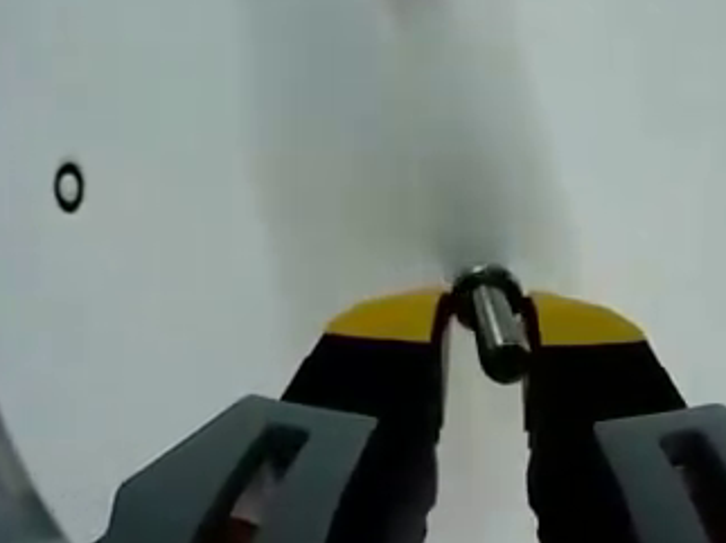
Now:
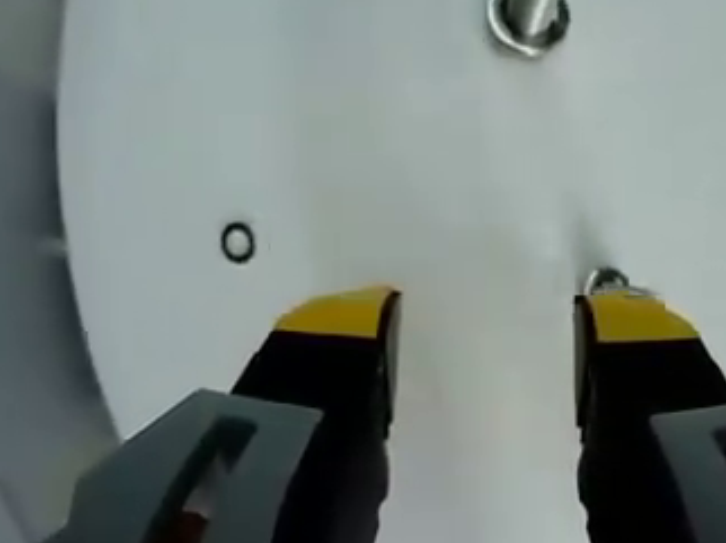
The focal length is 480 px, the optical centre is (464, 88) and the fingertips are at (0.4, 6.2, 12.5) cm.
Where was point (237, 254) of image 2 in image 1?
[69, 202]
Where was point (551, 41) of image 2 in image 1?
out of view
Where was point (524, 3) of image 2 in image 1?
out of view
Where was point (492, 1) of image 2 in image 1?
out of view
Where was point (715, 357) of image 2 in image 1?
[661, 359]
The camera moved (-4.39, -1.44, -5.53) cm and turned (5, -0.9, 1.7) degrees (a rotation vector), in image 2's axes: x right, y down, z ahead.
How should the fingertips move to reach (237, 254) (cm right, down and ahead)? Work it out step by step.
Match in image 1: (69, 202)
Lens distortion: too large to triangulate
Estimated depth ≈ 18.4 cm
Right of the camera ≈ -9.9 cm
Down from the camera ≈ 7.3 cm
Offset = (right, down, depth) - fingertips = (-9.9, 7.3, 18.4) - (0.4, 6.2, 12.5) = (-10.3, 1.1, 5.9) cm
Between the fingers? no
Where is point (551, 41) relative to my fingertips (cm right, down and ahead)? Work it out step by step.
Match in image 1: out of view, so can't triangulate
Estimated depth ≈ 19.8 cm
Right of the camera = (x - centre x) × depth / focal length = (551 - 464) × 19.8 / 480 = 3.6 cm
Down from the camera = (y - centre y) × depth / focal length = (41 - 88) × 19.8 / 480 = -1.9 cm
Offset = (right, down, depth) - fingertips = (3.6, -1.9, 19.8) - (0.4, 6.2, 12.5) = (3.2, -8.1, 7.3) cm
Between the fingers? no
